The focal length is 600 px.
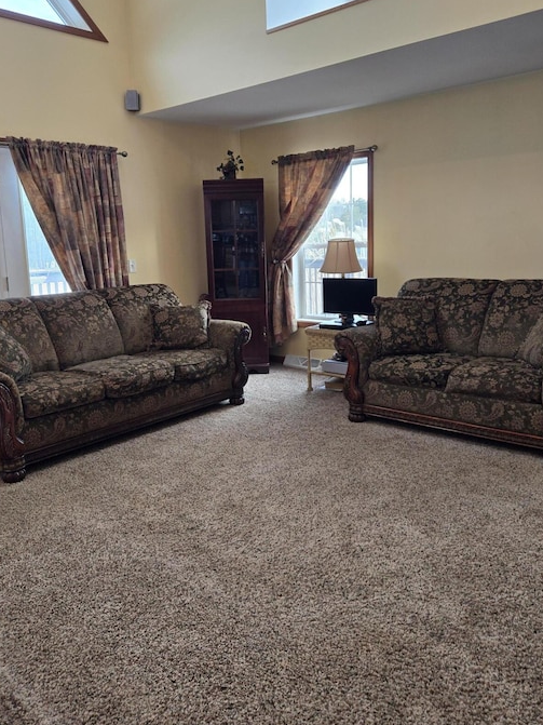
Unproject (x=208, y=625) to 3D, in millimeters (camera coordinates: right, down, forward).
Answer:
(-226, 938, 2211)

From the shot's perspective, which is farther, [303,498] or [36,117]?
[36,117]

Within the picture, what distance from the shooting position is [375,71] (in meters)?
4.30

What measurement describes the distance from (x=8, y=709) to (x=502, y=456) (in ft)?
9.67

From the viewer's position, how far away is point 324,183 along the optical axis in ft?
19.1

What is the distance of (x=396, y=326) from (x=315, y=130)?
2.49 metres

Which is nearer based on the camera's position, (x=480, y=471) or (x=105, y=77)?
(x=480, y=471)

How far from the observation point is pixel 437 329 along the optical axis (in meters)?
4.64

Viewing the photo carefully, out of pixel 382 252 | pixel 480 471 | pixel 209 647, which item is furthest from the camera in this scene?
pixel 382 252

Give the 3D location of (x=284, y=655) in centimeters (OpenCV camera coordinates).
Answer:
(4, 96, 205)

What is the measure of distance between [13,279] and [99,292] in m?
0.72

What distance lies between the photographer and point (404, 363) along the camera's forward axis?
14.2 ft

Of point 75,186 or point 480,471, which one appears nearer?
point 480,471

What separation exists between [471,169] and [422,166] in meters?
0.44

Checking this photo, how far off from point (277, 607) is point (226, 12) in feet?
14.4

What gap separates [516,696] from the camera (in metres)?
1.85

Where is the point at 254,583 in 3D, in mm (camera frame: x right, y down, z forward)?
(-70, 879, 2453)

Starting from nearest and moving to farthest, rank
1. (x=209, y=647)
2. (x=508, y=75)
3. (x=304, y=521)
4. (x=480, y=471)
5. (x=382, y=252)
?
1. (x=209, y=647)
2. (x=304, y=521)
3. (x=480, y=471)
4. (x=508, y=75)
5. (x=382, y=252)

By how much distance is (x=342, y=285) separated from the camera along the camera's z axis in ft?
17.9

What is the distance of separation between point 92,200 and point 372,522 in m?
3.72

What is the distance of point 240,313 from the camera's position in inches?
242

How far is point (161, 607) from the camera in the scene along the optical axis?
2313 millimetres

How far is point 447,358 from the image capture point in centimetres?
436
